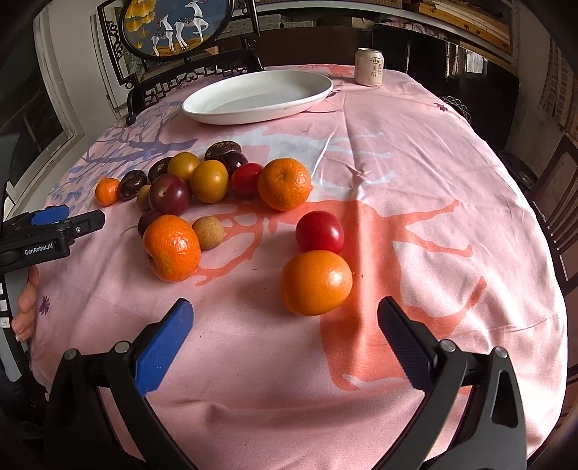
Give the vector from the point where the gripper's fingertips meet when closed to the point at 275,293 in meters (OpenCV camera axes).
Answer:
(-0.008, 0.000, 0.008)

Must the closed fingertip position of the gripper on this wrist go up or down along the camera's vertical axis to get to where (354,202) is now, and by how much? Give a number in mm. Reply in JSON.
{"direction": "up", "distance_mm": 64}

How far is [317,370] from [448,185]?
0.209m

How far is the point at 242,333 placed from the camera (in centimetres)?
12.2

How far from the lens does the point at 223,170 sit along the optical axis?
0.180 meters

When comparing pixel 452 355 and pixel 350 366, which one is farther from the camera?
pixel 350 366

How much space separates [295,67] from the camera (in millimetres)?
534

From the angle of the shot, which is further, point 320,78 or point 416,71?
point 416,71

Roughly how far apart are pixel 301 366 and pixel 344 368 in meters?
0.024

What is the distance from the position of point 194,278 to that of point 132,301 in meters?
0.058

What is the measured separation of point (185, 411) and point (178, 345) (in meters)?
0.046

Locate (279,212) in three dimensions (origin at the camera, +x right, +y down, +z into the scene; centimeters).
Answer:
(-0.5, -1.9, 18.0)

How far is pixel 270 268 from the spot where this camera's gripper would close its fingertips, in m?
0.027

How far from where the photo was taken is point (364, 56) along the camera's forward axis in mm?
335

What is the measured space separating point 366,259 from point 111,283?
0.685 feet

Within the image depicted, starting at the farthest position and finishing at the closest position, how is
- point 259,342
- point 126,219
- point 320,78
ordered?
point 320,78 > point 126,219 > point 259,342

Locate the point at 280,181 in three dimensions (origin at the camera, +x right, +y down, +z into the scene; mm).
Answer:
(-4, -38, 154)

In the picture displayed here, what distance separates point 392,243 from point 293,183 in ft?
0.274

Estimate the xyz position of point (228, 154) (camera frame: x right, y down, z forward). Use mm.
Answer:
(-56, -79, 201)

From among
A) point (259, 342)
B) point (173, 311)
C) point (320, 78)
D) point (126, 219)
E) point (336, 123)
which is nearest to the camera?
point (173, 311)

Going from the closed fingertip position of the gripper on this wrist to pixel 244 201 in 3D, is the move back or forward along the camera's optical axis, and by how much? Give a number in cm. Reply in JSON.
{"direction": "forward", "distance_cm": 6.1}

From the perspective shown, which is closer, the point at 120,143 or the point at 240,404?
the point at 240,404

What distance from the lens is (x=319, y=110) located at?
0.293m

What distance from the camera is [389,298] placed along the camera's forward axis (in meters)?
0.101

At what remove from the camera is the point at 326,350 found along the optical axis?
0.365 feet

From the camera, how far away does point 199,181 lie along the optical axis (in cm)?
17.4

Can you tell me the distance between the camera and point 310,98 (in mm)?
250
